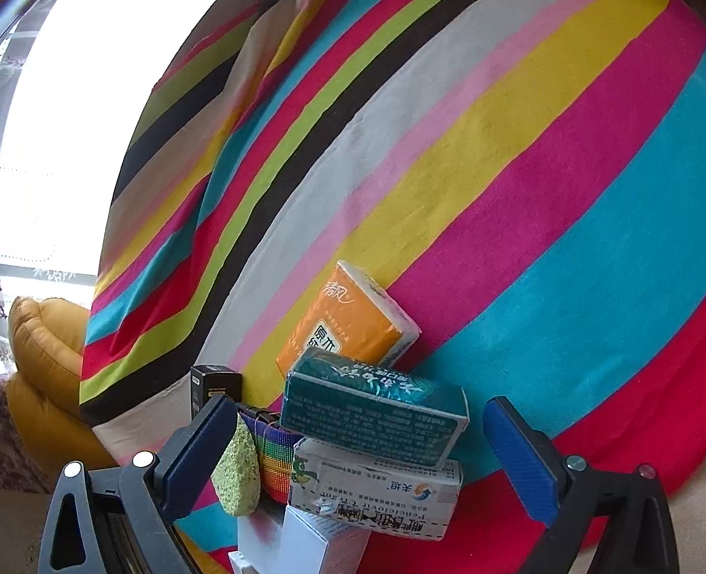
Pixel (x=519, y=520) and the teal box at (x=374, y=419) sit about 0.086 m from each other.
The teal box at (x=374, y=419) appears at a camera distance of 0.100 m.
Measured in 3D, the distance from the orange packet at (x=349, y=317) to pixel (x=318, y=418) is 0.048 m.
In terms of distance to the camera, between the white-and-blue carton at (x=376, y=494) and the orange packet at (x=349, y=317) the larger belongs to the orange packet.
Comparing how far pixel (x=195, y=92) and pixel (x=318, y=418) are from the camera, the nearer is pixel (x=318, y=418).
